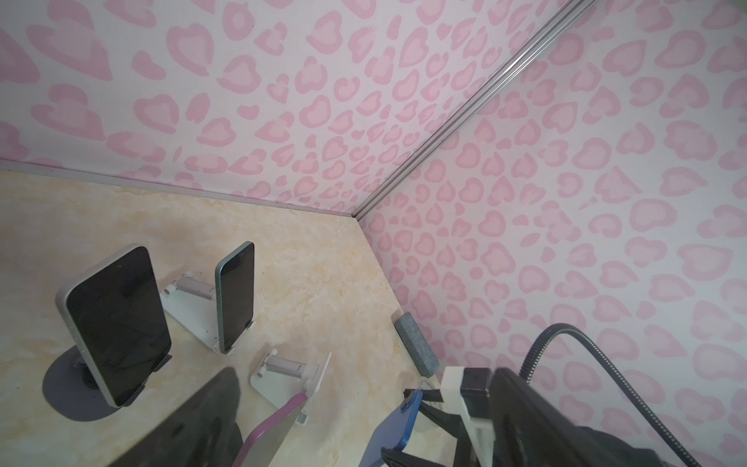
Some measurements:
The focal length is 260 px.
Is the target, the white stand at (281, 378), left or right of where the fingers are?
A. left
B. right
A
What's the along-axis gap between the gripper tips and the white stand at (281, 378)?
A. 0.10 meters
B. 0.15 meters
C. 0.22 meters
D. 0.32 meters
C
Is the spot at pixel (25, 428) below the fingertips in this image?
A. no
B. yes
B
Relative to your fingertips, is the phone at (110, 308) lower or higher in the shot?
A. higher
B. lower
A
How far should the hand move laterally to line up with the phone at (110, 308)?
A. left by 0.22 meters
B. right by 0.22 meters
A
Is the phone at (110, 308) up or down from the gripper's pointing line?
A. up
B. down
B
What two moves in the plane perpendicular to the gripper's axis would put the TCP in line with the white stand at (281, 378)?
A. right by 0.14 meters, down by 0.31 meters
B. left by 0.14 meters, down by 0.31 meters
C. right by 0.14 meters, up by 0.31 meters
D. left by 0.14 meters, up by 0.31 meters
B
